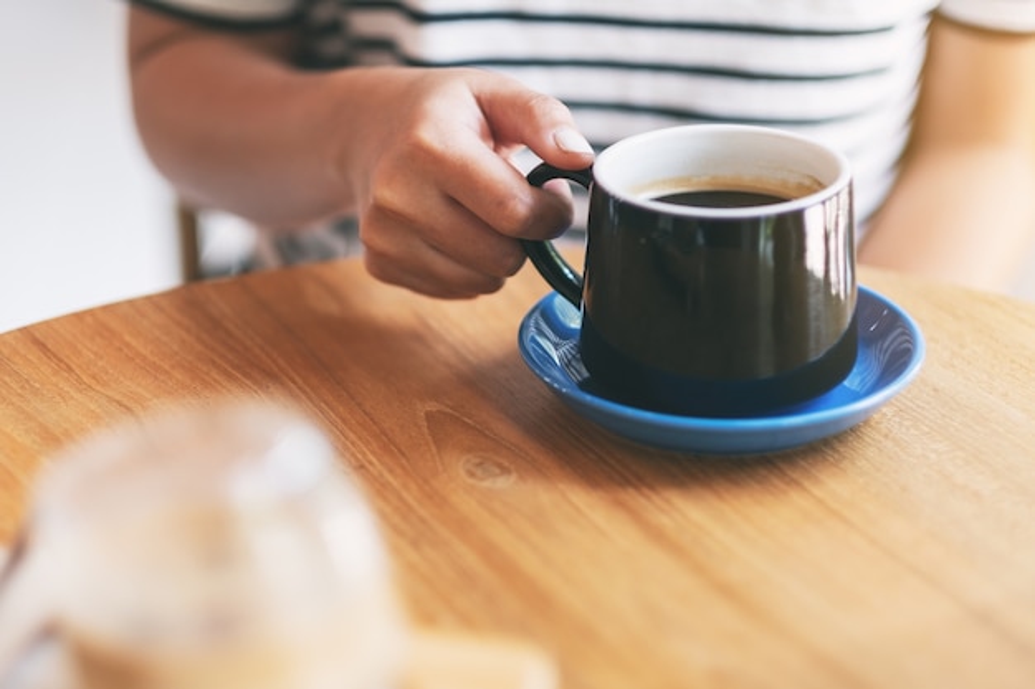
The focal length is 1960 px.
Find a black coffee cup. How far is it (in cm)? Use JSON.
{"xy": [713, 270], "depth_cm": 66.5}
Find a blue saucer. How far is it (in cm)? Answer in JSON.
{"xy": [729, 433], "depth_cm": 67.0}
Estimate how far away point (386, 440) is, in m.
0.71
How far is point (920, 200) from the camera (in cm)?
99.1
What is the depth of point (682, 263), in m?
0.67
